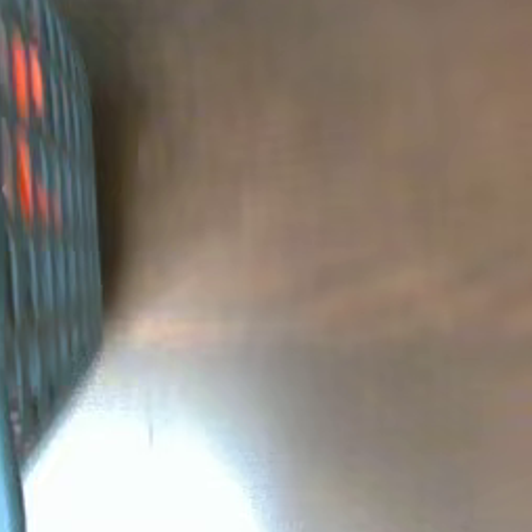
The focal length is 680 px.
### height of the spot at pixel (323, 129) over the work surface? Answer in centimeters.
It's 0.0 cm up.

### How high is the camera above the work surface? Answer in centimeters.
The camera is at 41.4 cm.

